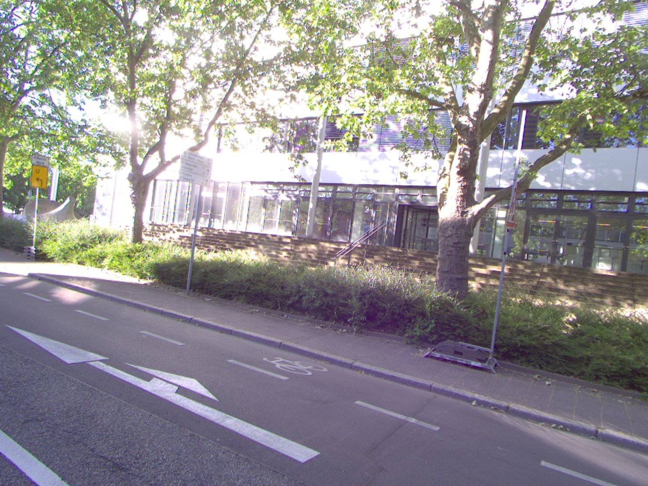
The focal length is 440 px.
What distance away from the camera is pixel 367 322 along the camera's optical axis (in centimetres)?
897

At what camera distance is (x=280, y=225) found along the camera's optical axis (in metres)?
30.4

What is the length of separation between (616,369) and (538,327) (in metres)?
1.28

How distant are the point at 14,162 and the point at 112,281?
13.1 meters

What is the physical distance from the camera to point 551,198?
76.5 ft

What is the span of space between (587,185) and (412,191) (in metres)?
10.5

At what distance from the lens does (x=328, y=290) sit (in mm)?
9547

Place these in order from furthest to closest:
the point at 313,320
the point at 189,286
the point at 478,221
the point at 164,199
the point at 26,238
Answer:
the point at 164,199
the point at 26,238
the point at 189,286
the point at 313,320
the point at 478,221

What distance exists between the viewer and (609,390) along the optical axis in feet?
21.7

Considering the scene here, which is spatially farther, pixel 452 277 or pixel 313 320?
pixel 313 320

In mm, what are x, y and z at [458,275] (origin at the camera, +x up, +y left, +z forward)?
(-626, -2670, 8654)

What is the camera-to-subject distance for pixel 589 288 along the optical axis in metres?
13.3

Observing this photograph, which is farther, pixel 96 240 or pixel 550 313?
pixel 96 240

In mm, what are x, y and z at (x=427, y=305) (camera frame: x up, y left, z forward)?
(-1146, -1963, 8277)

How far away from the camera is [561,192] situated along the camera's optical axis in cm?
1892

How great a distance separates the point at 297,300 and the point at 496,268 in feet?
28.5

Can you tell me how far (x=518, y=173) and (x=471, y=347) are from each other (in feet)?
9.34

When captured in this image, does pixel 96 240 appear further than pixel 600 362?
Yes

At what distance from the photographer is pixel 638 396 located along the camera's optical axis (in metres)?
6.44

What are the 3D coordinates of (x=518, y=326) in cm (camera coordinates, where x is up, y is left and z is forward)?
(-141, -339, 763)

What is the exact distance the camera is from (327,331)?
882 centimetres

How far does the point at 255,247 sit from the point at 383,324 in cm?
1212

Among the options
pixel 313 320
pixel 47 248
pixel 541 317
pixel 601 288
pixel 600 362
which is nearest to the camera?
pixel 600 362
